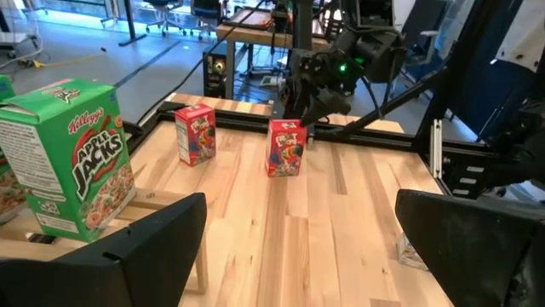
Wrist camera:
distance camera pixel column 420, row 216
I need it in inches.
Roughly 3.6 inches
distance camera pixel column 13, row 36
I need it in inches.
Roughly 136.7 inches
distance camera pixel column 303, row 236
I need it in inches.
Roughly 19.7 inches
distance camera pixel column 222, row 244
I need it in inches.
Roughly 18.3 inches
